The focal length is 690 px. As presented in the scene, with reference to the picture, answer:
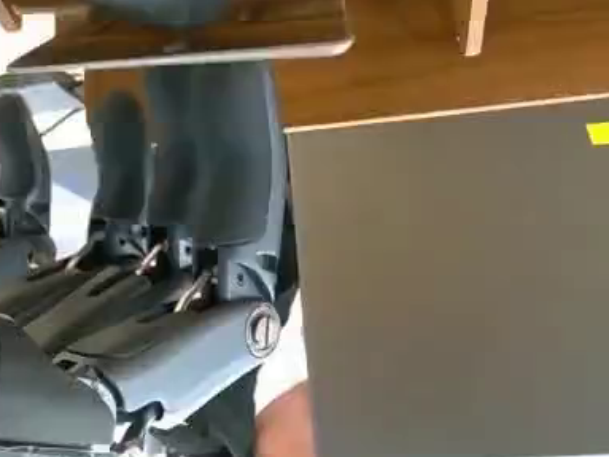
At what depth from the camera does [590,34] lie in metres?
0.176

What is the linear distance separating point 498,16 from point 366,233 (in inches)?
6.08

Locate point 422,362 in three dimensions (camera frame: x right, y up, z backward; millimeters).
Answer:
(47, -54, -294)

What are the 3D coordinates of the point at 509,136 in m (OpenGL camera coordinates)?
(0.098, 0.045, -0.346)

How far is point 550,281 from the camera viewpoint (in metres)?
0.309

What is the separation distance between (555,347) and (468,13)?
176mm

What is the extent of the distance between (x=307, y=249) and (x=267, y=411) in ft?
2.051

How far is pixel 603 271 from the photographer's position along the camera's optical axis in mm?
311

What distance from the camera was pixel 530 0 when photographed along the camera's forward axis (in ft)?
0.595

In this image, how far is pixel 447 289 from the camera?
0.309 meters

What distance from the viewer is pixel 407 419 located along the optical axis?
283 millimetres

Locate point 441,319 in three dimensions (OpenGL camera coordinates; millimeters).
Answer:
(56, -38, -302)

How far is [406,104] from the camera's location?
173mm

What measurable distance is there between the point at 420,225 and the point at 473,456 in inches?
3.93

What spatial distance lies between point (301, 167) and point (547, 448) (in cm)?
15.8

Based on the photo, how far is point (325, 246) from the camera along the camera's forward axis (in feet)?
1.049

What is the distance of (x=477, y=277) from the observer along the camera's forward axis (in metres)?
0.311

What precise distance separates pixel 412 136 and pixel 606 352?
12.7 centimetres

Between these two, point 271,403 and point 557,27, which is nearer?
point 557,27
